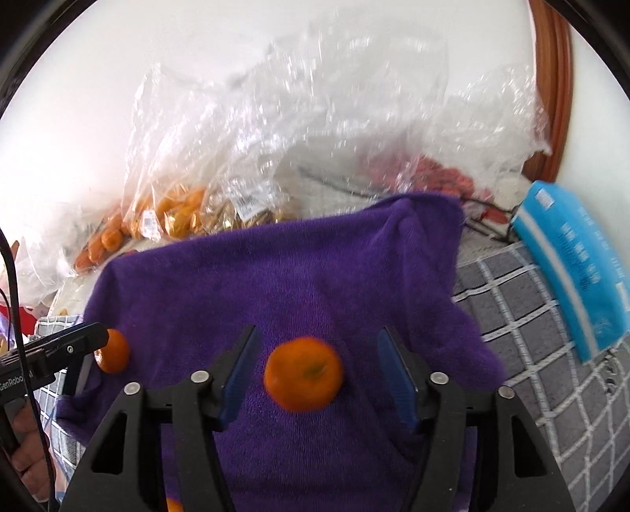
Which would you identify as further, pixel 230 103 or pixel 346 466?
pixel 230 103

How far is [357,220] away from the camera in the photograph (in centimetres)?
18.8

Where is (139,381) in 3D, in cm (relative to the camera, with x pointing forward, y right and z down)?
(14.6, -15.1, 9.5)

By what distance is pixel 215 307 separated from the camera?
0.616ft

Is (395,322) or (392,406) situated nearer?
(392,406)

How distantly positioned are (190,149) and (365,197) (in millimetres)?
215

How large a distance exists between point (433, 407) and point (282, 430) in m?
0.098

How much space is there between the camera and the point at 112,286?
0.199m

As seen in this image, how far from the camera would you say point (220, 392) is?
0.219ft

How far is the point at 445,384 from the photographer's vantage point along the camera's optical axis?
0.068 m

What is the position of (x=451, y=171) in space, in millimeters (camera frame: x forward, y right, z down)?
(230, 148, -110)

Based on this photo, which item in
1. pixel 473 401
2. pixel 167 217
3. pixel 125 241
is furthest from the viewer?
pixel 125 241

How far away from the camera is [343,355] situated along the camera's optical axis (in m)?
0.142

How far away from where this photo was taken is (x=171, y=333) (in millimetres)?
175

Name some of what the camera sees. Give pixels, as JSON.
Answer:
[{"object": "blue tissue pack", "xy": [570, 268]}]

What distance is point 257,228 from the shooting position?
19.8 cm

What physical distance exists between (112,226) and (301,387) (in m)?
0.397

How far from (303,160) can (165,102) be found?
18.2 cm
